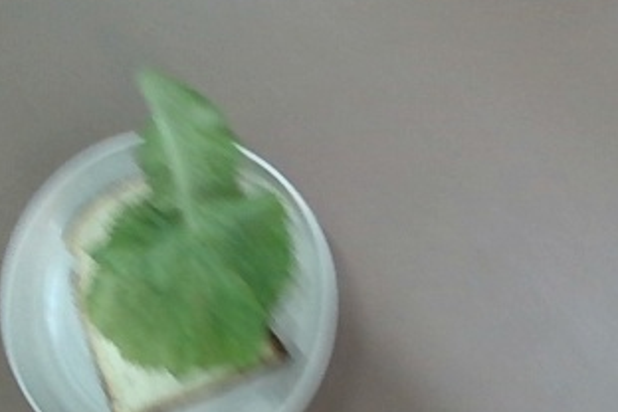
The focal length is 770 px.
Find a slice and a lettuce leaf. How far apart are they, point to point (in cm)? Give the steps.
Slice: at (141, 393), depth ≈ 44.8 cm
Lettuce leaf: at (193, 264), depth ≈ 42.0 cm
Gap across the image ≈ 8.5 cm
Depth gap = 44.8 - 42.0 = 2.8 cm
Total distance = sqrt(gap across the image^2 + depth gap^2) = sqrt(8.5^2 + 2.8^2) = 8.9 cm
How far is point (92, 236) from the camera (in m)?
0.458
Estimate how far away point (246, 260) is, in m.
0.441
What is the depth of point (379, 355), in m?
0.454
